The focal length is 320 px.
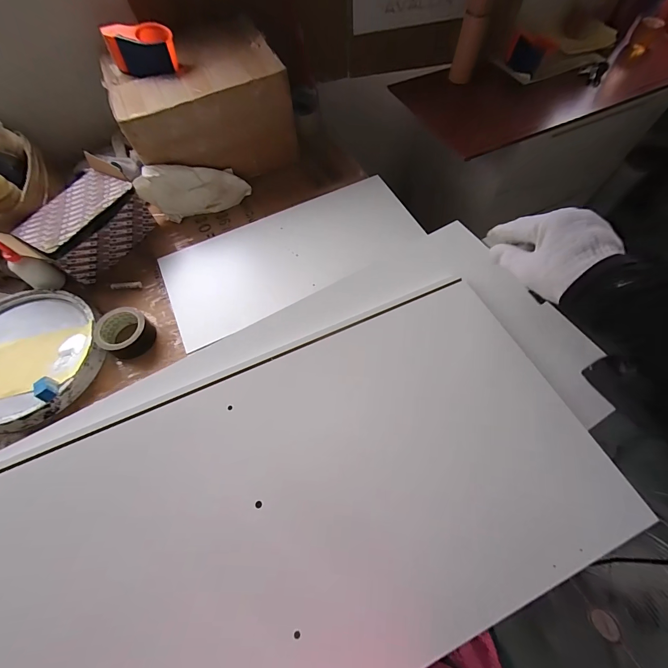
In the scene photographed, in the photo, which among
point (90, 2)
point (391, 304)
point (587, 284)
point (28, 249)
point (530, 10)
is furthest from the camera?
point (530, 10)

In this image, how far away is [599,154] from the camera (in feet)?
3.336

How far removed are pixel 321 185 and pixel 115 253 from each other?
1.700 ft

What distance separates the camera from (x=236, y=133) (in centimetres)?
73.0

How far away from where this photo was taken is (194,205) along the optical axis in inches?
30.64

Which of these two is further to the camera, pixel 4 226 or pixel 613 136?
pixel 613 136

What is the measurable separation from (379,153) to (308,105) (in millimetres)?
330

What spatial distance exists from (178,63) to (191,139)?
0.176m

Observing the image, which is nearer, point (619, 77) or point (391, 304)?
point (391, 304)

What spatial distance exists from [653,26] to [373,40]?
33.54 inches

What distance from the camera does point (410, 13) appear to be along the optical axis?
839mm

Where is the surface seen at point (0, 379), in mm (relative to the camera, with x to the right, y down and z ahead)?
(-619, 85, 586)

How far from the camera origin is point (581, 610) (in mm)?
965

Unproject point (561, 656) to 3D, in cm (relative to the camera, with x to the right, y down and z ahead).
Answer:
(69.4, 98.2, 96.3)

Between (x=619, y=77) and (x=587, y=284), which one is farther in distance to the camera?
(x=619, y=77)

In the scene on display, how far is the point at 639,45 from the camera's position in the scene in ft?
3.220

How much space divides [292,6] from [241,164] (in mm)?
386

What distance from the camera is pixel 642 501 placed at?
0.269 meters

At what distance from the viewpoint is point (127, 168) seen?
0.751m

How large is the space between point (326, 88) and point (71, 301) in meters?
0.924

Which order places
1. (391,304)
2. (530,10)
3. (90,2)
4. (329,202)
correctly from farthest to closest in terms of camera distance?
(530,10), (90,2), (329,202), (391,304)

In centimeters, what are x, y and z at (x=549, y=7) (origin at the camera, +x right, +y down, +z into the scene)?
(67.7, -102.7, 99.4)

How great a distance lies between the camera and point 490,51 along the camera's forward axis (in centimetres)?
87.2
